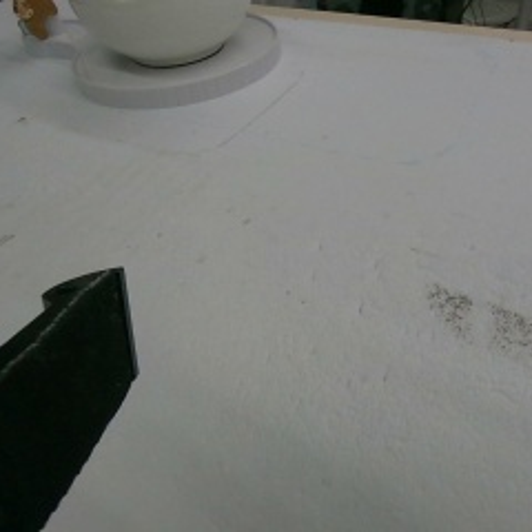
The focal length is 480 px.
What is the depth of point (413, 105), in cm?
32.1
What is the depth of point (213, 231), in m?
0.240
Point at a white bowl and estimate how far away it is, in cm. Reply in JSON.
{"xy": [165, 32], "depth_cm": 32.5}
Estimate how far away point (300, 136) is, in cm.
30.2
